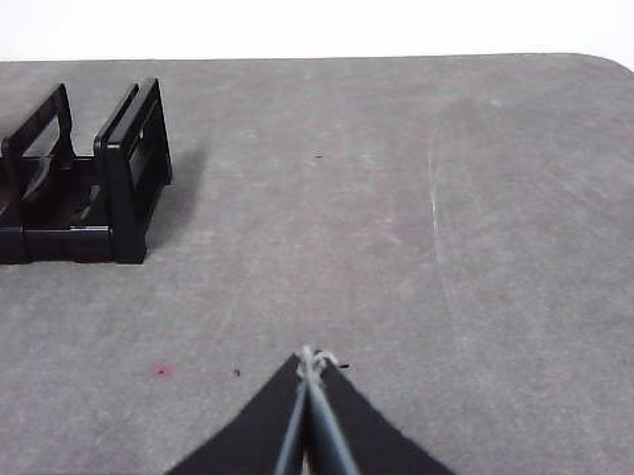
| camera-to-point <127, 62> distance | 71.8 cm |
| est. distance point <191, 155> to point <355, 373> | 28.2 cm |
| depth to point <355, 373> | 29.0 cm |
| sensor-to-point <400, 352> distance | 30.3 cm |
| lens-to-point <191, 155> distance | 50.3 cm |
